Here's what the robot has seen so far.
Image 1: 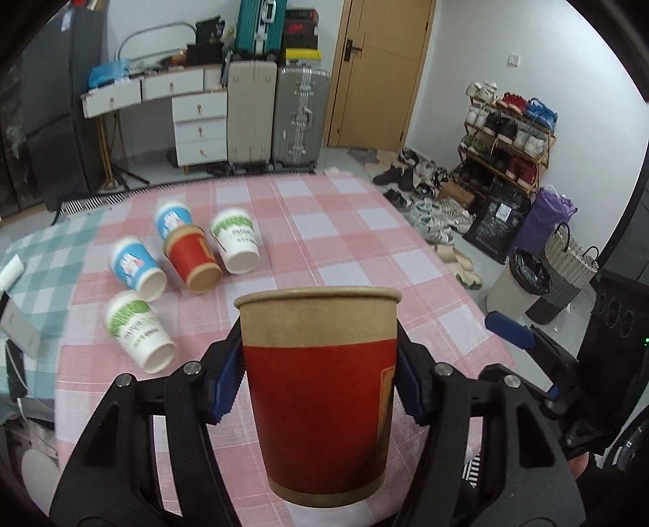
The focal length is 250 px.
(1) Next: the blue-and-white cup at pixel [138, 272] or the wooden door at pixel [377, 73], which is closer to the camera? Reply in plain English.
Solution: For the blue-and-white cup at pixel [138, 272] versus the wooden door at pixel [377, 73], closer to the camera is the blue-and-white cup.
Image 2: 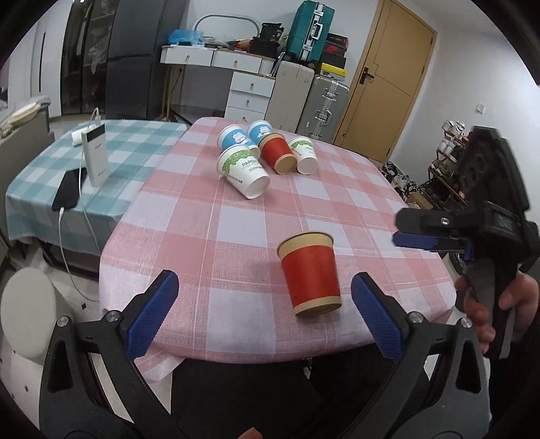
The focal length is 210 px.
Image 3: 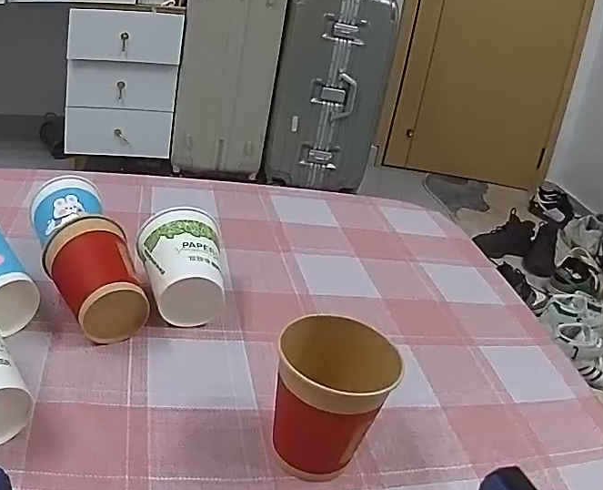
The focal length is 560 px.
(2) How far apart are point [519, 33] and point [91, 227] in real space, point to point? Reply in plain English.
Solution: Point [91, 227] lies at a distance from point [519, 33] of about 2471 millimetres.
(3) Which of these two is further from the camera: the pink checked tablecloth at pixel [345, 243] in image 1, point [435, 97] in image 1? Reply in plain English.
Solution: Checking the pink checked tablecloth at pixel [345, 243] in image 1 against point [435, 97] in image 1, the farther from the camera turns out to be point [435, 97] in image 1.
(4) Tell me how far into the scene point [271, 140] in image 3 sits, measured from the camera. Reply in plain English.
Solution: Along the camera's viewing axis, point [271, 140] in image 3 is 1830 millimetres out.
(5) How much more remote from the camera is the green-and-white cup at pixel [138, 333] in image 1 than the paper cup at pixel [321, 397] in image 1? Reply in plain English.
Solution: Compared with the paper cup at pixel [321, 397] in image 1, the green-and-white cup at pixel [138, 333] in image 1 is farther from the lens by 141 millimetres.
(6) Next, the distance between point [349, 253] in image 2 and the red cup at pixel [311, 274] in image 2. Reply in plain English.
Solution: The segment joining point [349, 253] in image 2 and the red cup at pixel [311, 274] in image 2 has a length of 156 millimetres.
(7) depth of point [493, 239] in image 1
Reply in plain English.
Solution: The camera sees point [493, 239] in image 1 at a depth of 1274 millimetres.
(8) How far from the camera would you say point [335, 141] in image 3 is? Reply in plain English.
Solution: Seen from the camera, point [335, 141] in image 3 lies at a depth of 1832 millimetres.
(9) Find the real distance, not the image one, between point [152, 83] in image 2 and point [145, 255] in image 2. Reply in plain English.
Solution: The direct distance between point [152, 83] in image 2 and point [145, 255] in image 2 works out to 1864 millimetres.
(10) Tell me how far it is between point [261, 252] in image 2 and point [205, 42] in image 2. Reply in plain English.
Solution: The actual distance between point [261, 252] in image 2 and point [205, 42] in image 2 is close to 1978 millimetres.
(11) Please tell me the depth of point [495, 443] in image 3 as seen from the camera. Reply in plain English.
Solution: Point [495, 443] in image 3 lies at roughly 393 millimetres from the camera.
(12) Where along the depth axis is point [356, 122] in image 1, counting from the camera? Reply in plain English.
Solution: Measured from the camera, point [356, 122] in image 1 is 2160 millimetres away.
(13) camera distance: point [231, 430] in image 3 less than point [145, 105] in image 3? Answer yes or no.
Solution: yes
